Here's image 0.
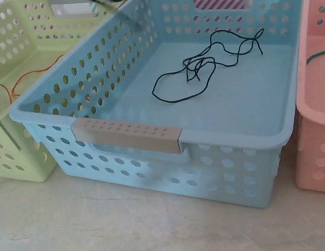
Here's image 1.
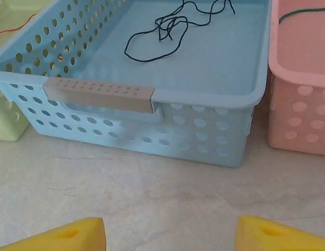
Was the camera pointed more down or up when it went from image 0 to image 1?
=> down
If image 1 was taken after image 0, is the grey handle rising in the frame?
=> yes
